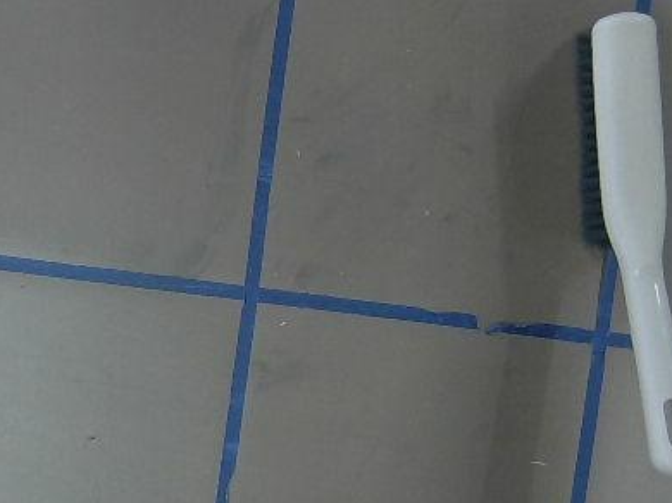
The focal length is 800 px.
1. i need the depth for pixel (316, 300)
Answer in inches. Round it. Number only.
21
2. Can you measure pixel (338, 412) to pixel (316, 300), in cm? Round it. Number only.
8
